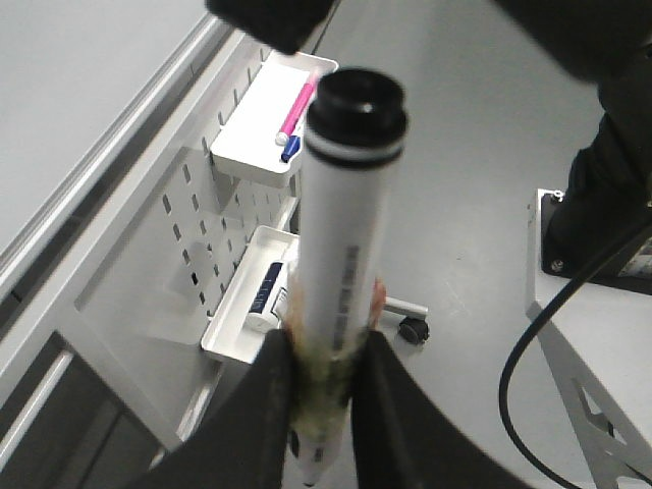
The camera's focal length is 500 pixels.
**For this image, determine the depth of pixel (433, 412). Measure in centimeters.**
about 8.0cm

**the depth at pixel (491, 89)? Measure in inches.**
about 67.3in

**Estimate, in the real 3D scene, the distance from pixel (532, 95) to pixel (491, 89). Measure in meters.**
about 0.134m

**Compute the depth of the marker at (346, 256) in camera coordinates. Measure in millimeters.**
about 81mm

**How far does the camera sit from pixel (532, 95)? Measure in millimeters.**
about 1693mm

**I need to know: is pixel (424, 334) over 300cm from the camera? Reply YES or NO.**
NO

